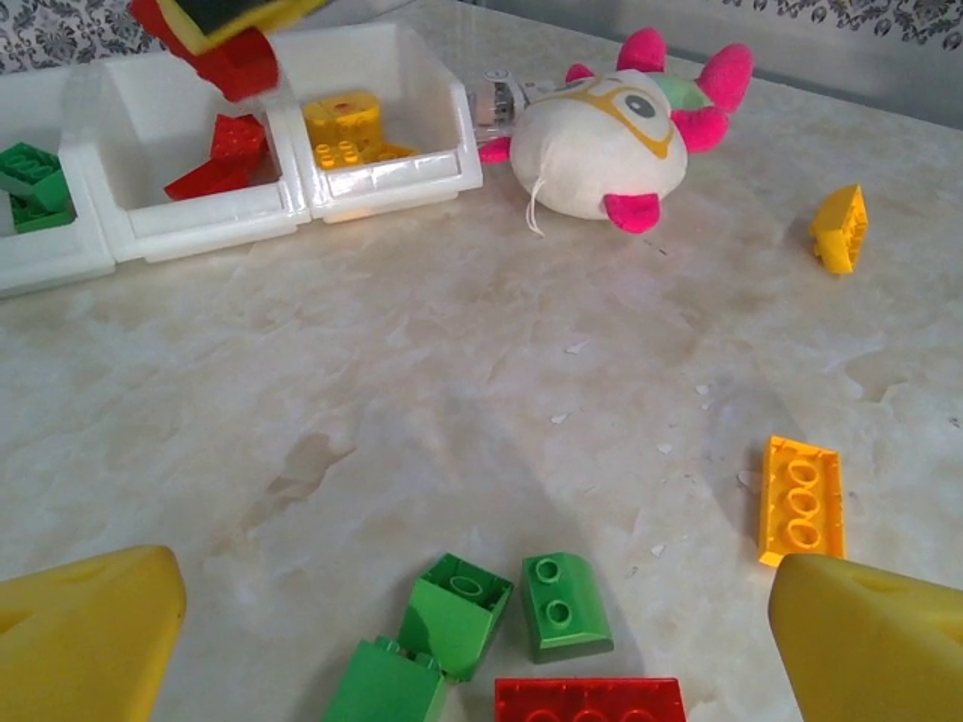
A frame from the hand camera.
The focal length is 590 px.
**Question:** A tool is carried from the green brick at pixel (456, 605) straight over to the orange lego at pixel (840, 224). Does it head left or right in the picture?
[A] right [B] left
**Answer:** A

**Question:** A rope from the camera is just long enough to reach the green brick at pixel (456, 605). Would it reach the orange lego at pixel (840, 224) too?
[A] yes [B] no
**Answer:** B

**Question:** For someone facing the lens head-on, which arm, left or right, would have to reach across their body to touch the small orange plastic brick at pixel (801, 507)?
[A] left [B] right
**Answer:** B

**Question:** If I stand where the camera is, which way do I move my hand to go from the orange lego at pixel (840, 224) to the green brick at pixel (456, 605), right or left?
[A] left [B] right
**Answer:** A

**Question:** Would nudging the small orange plastic brick at pixel (801, 507) rightward in the camera's view give it more room from the red lego at pixel (522, 700)?
[A] no [B] yes
**Answer:** B

